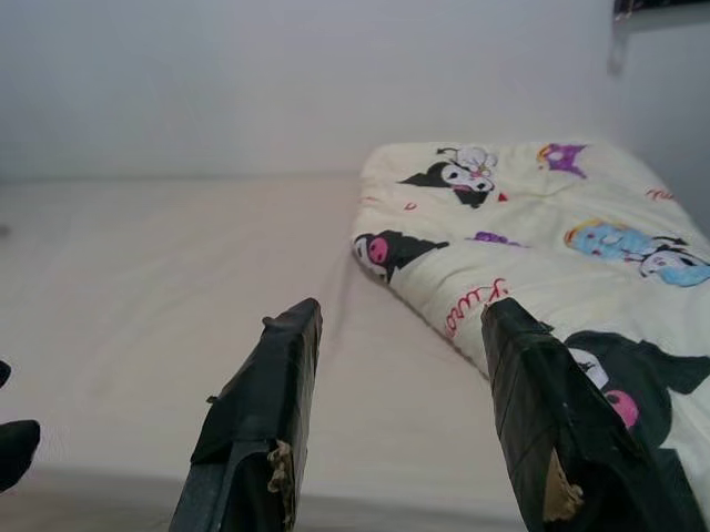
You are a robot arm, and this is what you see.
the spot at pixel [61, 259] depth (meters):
0.963
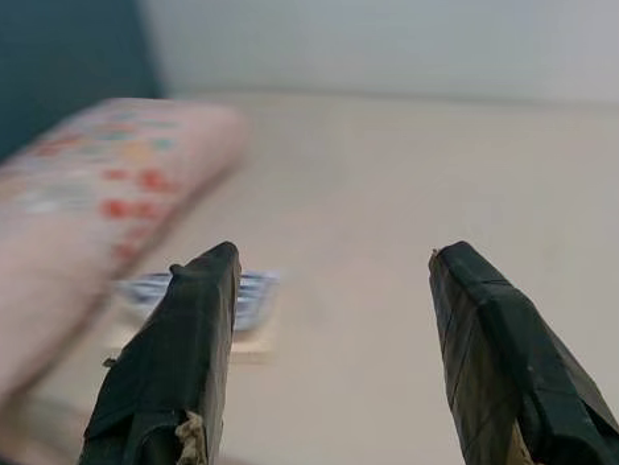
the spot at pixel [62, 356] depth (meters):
0.626
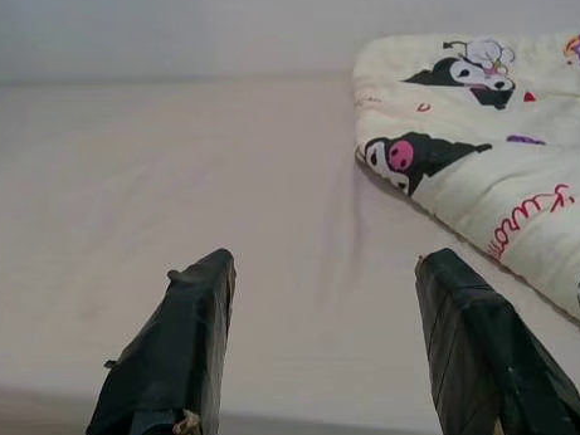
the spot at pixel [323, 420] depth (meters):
0.508
